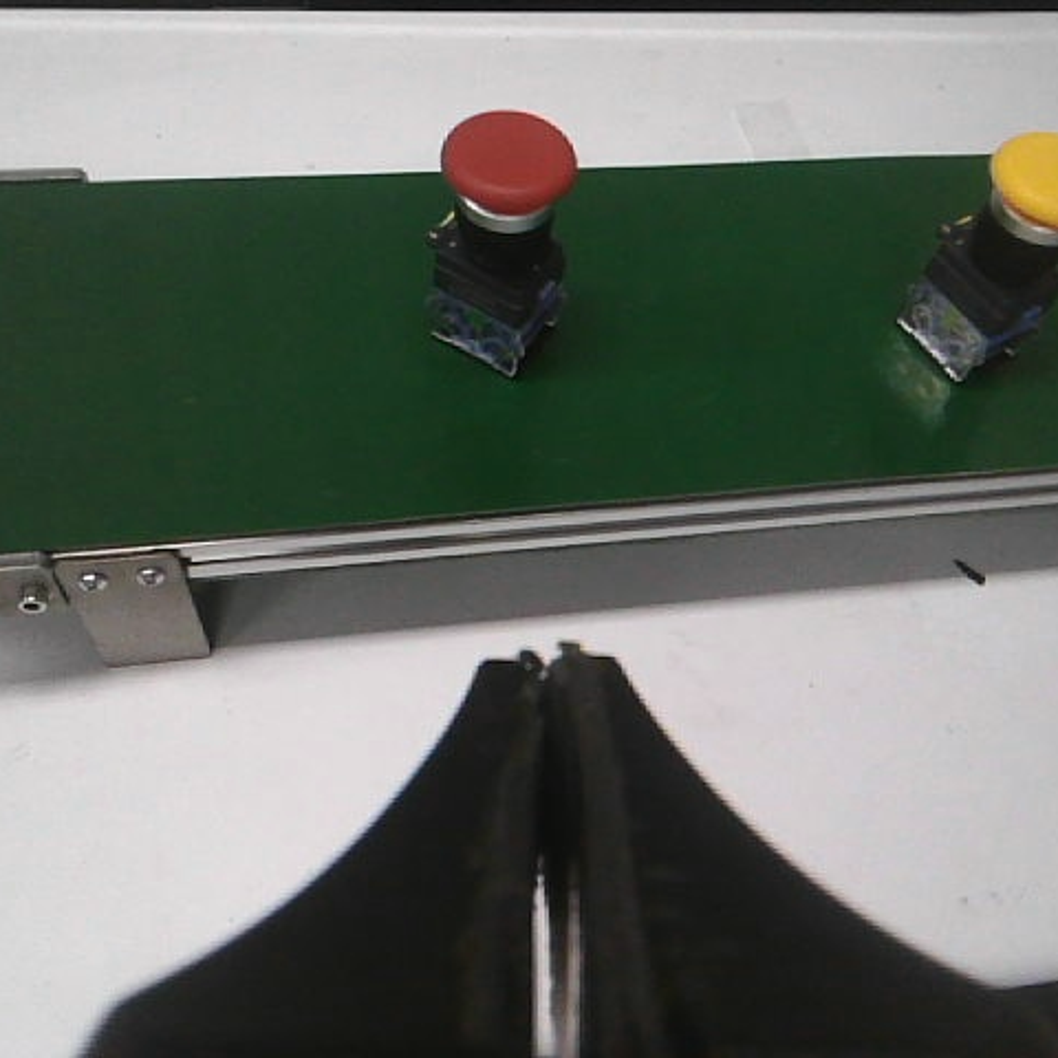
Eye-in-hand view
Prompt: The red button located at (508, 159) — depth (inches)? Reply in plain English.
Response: The depth of the red button located at (508, 159) is 11.6 inches.

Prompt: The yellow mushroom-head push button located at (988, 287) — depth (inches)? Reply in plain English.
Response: The depth of the yellow mushroom-head push button located at (988, 287) is 13.3 inches.

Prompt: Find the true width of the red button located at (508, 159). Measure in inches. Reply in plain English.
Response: From the image, the width of the red button located at (508, 159) is estimated at 1.4 inches.

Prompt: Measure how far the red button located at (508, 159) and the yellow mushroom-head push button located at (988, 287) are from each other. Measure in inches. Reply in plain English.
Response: The red button located at (508, 159) and the yellow mushroom-head push button located at (988, 287) are 6.2 inches apart.

